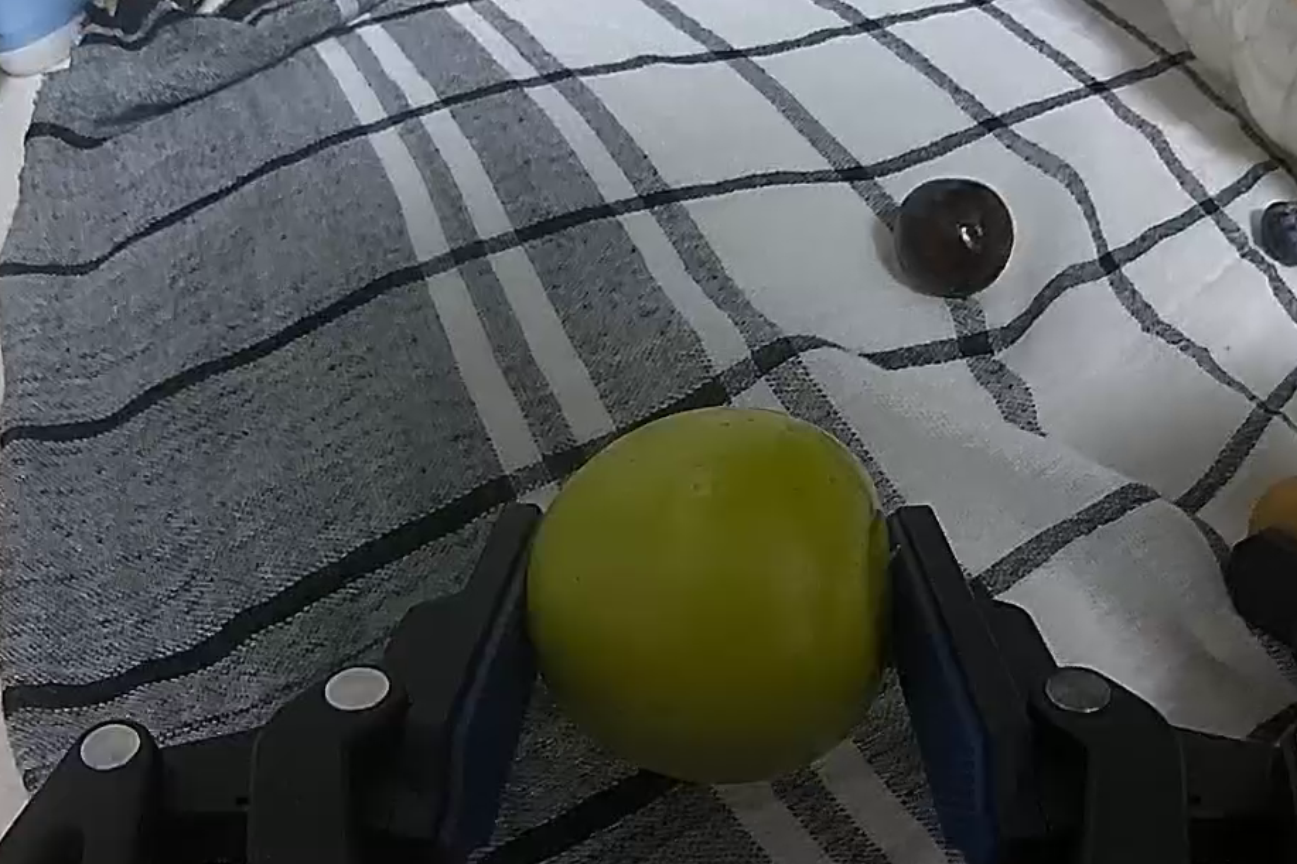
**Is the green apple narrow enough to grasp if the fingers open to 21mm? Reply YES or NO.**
NO.

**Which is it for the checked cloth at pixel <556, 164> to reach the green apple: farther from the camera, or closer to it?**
closer

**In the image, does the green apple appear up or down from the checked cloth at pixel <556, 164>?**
down

